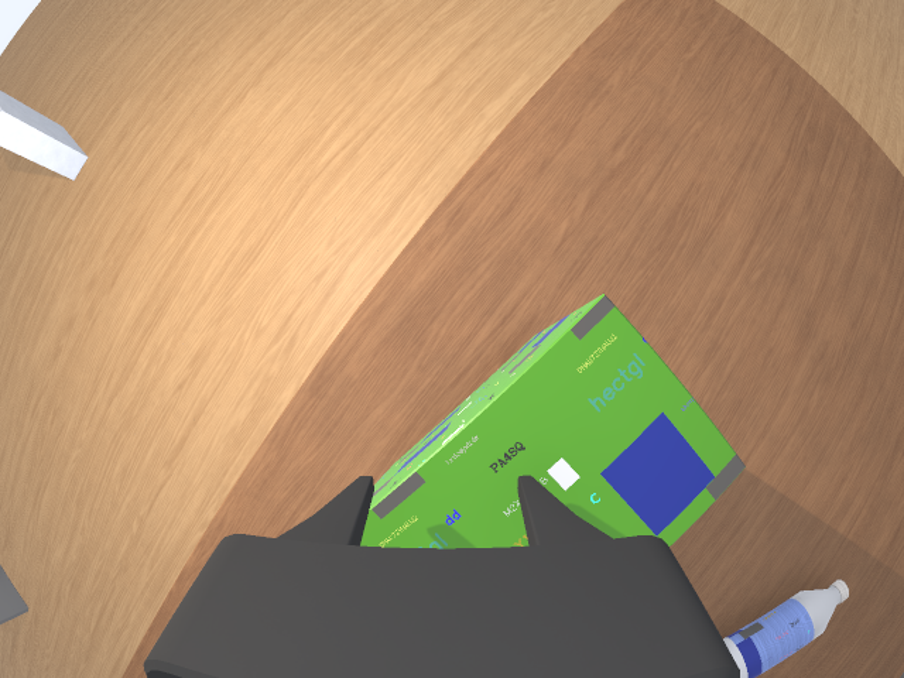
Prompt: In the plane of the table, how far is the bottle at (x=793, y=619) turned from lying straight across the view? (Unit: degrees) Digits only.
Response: 20

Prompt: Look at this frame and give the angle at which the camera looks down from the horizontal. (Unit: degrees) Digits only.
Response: 85

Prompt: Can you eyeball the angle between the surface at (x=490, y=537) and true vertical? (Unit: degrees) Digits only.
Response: 90

